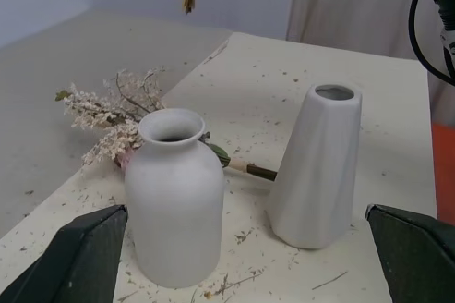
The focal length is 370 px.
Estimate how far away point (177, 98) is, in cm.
54.3
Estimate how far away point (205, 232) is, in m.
0.267
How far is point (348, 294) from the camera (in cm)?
29.7
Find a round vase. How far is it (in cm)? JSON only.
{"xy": [175, 174], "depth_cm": 23.4}
